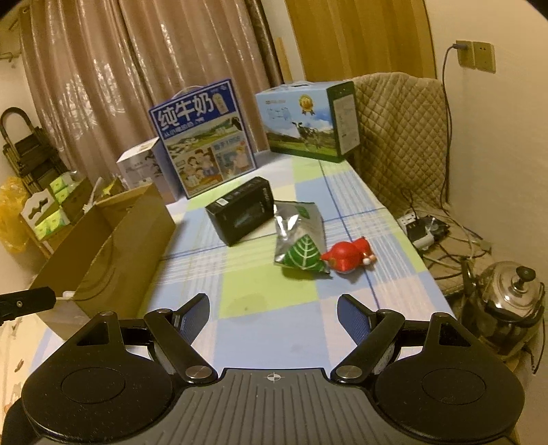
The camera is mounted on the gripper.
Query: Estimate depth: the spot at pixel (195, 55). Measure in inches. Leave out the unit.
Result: 50.1
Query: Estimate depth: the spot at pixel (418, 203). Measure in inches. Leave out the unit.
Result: 34.9
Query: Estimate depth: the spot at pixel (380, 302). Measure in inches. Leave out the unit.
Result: 12.2
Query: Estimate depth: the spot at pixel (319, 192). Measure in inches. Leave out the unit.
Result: 22.1
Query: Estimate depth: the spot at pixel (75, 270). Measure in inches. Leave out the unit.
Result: 18.2
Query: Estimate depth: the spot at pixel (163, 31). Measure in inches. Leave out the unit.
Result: 43.5
